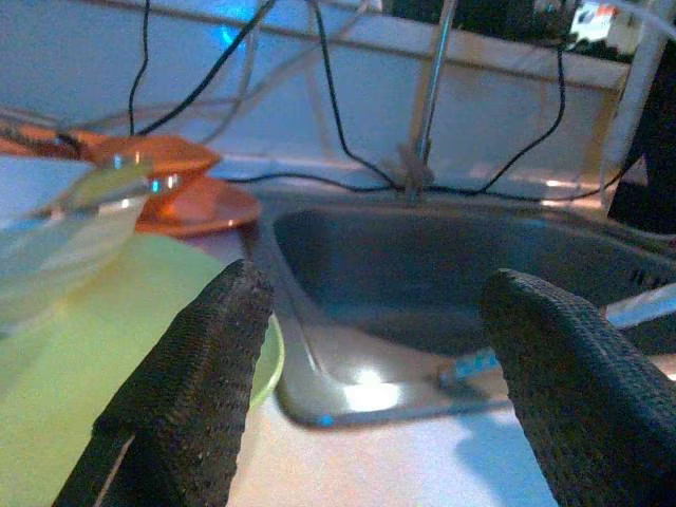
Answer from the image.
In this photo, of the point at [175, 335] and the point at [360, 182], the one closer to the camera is the point at [175, 335].
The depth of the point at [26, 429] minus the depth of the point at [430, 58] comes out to -42.3 cm.
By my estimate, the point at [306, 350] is 23.0 cm from the camera.
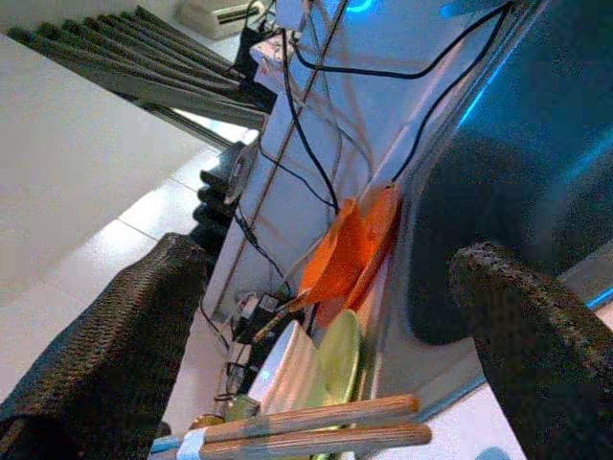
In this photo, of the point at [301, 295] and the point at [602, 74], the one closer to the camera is the point at [602, 74].
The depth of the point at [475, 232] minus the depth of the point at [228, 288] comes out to -47.0 cm.
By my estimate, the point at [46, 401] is 5.4 cm from the camera.
